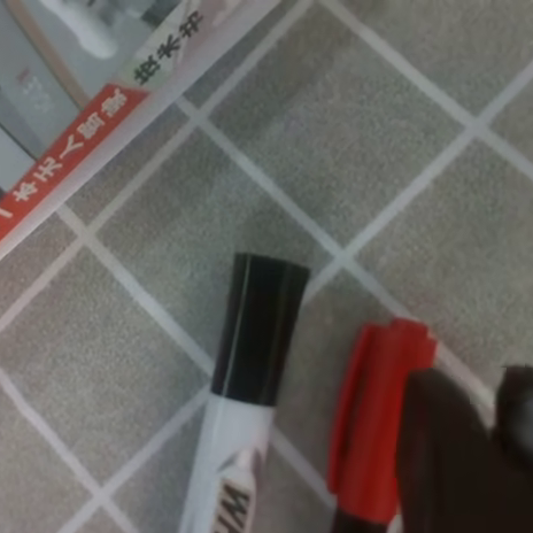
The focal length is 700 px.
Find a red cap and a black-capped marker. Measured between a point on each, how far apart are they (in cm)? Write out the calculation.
Red cap: at (379, 402), depth: about 14.1 cm
Black-capped marker: at (247, 346), depth: about 14.5 cm
Offset across the image: about 2.8 cm
Depth offset = 14.5 - 14.1 = 0.4 cm
Distance = sqrt(offset across the image^2 + depth offset^2) = sqrt(2.8^2 + 0.4^2) = 2.8 cm
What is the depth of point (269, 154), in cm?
15.8
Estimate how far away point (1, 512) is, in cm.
17.0
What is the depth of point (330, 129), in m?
0.16
